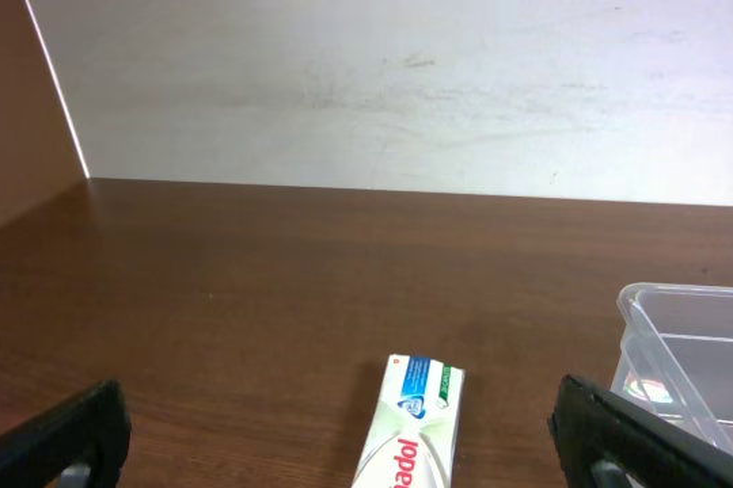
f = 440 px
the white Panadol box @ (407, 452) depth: 239 mm
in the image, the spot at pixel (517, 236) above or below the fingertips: Above
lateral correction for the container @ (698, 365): Right
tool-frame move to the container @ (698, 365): Right by 215 mm, then down by 110 mm, then forward by 136 mm
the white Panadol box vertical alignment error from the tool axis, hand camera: Down by 135 mm
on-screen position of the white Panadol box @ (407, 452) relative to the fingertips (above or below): Below
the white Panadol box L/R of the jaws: Right
